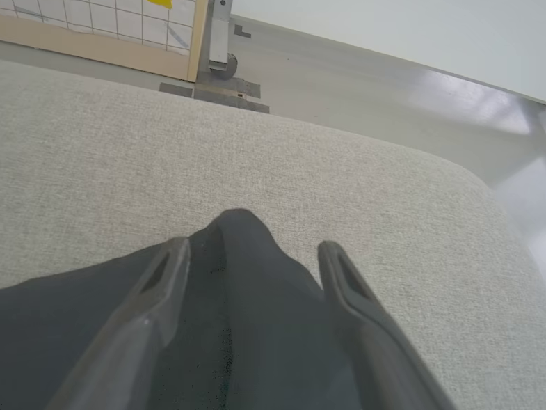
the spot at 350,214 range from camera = 0.23 m.
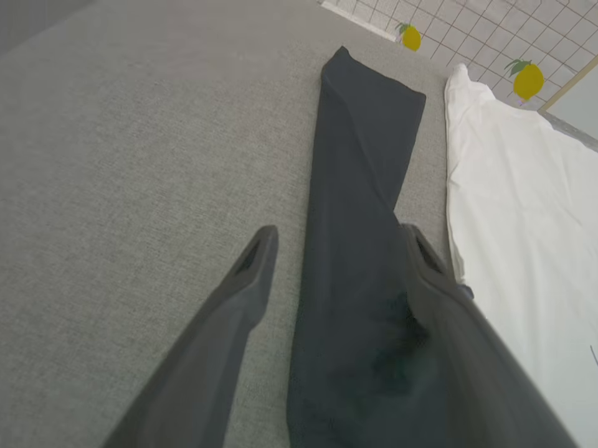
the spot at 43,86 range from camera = 0.22 m.
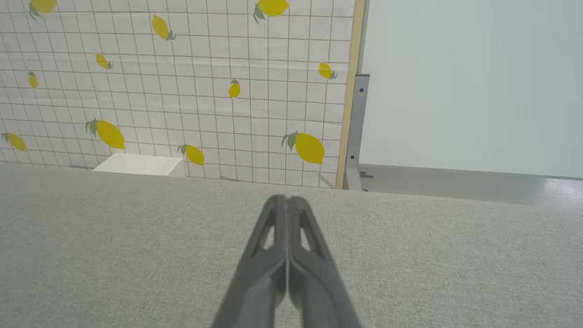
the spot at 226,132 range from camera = 0.90 m.
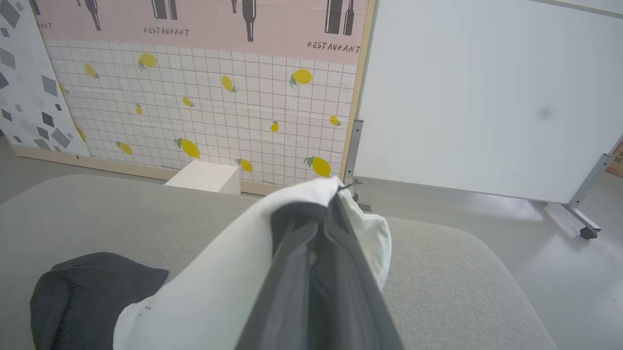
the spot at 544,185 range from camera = 1.03 m.
